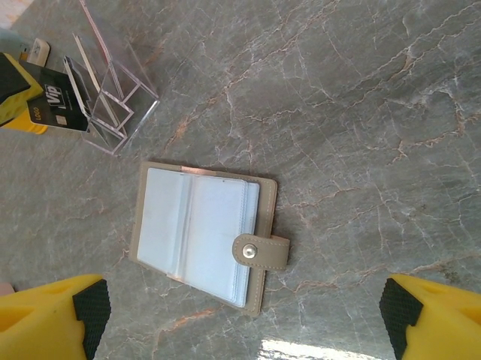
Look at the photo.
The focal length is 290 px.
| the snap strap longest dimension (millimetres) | 38 |
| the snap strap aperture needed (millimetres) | 22 |
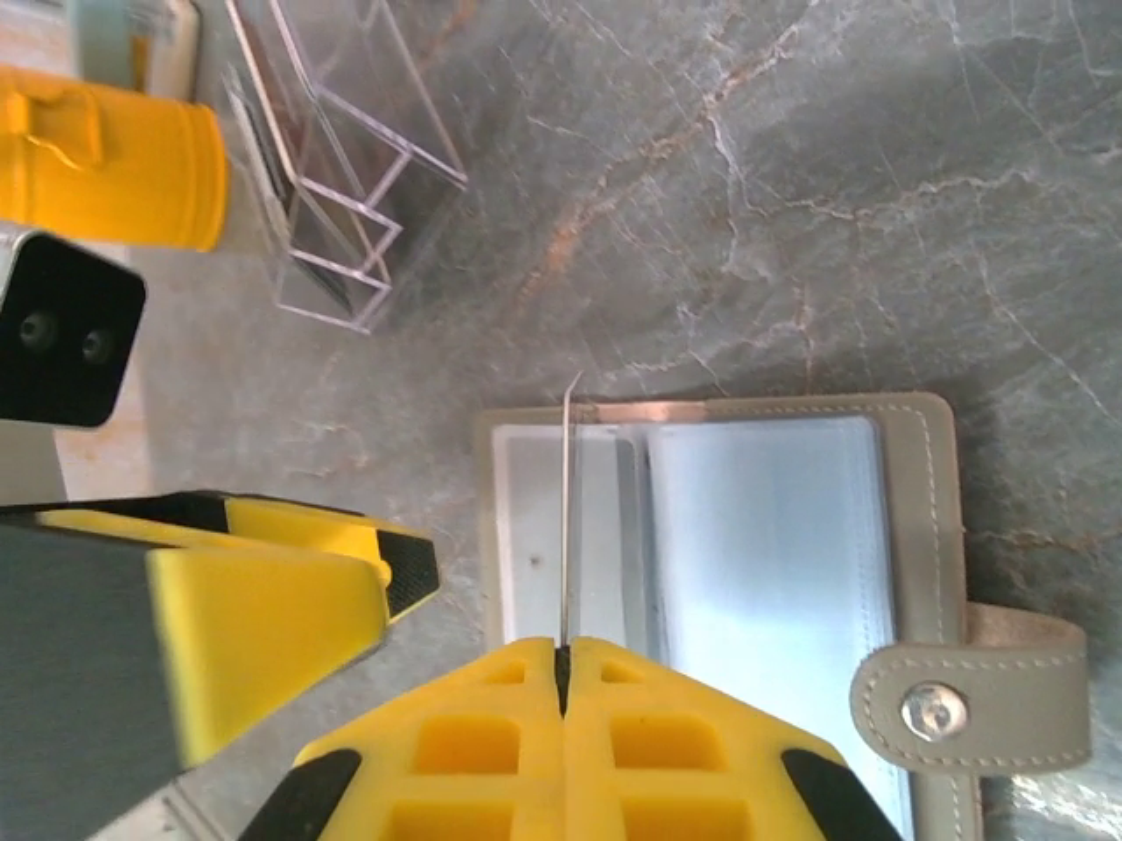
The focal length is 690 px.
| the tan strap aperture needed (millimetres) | 37 |
